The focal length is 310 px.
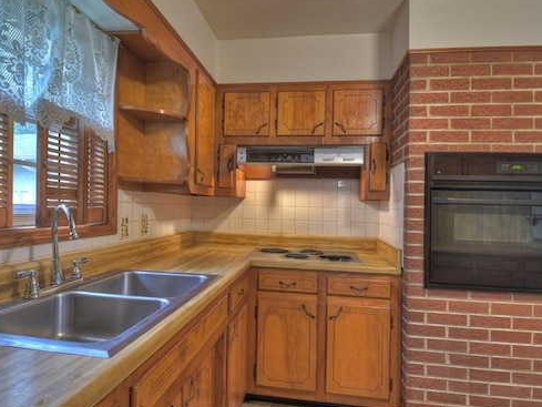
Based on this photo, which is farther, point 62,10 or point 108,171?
point 108,171

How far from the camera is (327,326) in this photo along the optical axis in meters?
1.95

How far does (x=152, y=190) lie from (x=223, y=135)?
0.68 m

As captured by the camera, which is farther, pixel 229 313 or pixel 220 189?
pixel 220 189

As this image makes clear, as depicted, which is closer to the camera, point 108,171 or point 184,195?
point 108,171

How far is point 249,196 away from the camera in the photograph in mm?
2608

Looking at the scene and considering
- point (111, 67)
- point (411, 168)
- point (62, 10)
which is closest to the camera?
point (62, 10)

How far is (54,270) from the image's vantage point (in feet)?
3.91

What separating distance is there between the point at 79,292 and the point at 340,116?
187 centimetres

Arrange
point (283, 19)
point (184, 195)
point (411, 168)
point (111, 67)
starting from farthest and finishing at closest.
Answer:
point (184, 195) > point (283, 19) > point (411, 168) > point (111, 67)

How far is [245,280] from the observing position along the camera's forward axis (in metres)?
1.91

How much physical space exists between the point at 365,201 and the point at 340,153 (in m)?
0.52

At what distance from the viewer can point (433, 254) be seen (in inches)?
68.4

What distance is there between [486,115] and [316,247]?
142 centimetres

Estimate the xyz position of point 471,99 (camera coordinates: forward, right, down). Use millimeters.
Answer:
(1709, 1119, -583)

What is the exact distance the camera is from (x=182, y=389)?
108 centimetres

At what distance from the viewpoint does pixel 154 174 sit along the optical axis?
1.89 m

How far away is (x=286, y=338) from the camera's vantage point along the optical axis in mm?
1989

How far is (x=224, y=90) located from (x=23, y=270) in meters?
1.72

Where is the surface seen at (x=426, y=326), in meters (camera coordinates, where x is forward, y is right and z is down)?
(1.75, 0.87, 0.69)

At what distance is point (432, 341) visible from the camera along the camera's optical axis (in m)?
1.74

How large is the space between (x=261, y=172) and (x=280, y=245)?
24.6 inches

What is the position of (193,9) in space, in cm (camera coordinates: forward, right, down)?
(189, -48, -121)
